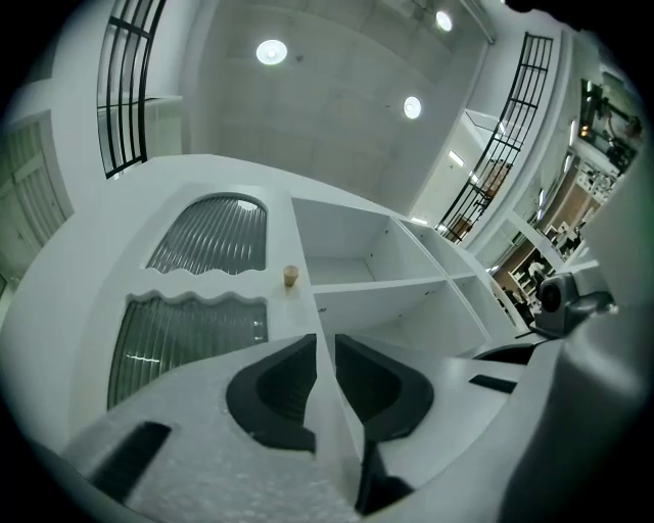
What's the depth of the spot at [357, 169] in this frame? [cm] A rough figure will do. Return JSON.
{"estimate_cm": 378}
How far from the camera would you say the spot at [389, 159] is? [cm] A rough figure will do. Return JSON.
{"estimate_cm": 367}
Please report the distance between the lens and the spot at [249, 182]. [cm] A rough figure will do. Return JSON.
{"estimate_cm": 103}
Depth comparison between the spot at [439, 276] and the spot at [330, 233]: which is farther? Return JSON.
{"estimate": "spot at [330, 233]"}
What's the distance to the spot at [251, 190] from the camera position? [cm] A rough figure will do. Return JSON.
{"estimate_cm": 35}
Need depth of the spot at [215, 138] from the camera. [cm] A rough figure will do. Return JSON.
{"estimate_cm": 242}
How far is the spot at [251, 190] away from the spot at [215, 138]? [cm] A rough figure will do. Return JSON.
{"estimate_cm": 399}
